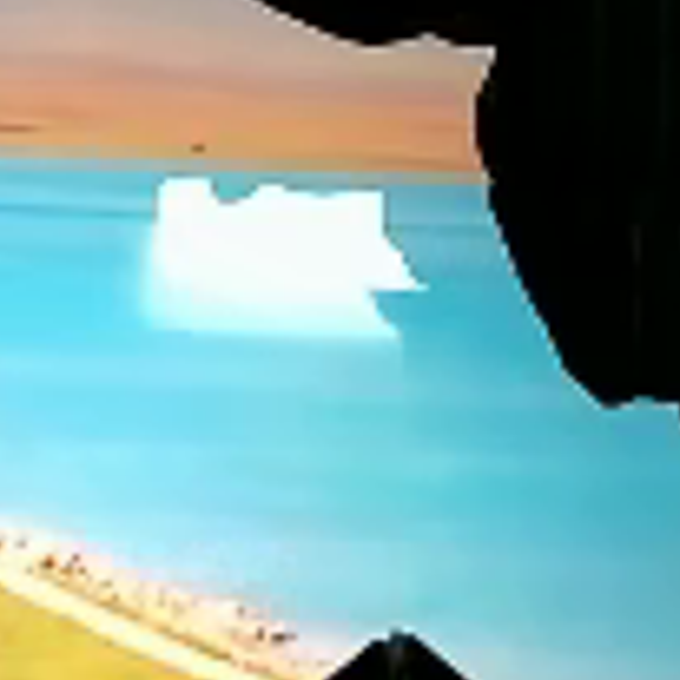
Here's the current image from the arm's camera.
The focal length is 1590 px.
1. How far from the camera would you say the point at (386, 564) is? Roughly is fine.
The camera is 43 cm from the point at (386, 564).
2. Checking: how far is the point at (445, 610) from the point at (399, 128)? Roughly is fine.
Around 14 cm, point to point.
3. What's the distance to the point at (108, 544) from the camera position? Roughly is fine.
About 41 cm from the camera.
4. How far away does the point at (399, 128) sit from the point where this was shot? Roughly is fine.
Roughly 47 cm.
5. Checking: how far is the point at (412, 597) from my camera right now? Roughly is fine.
Depth: 43 cm.
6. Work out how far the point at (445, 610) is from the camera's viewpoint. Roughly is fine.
The depth is 43 cm.
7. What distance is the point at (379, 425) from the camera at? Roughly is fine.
Somewhere near 44 cm.
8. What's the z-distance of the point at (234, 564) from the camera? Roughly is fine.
I'd say 42 cm.
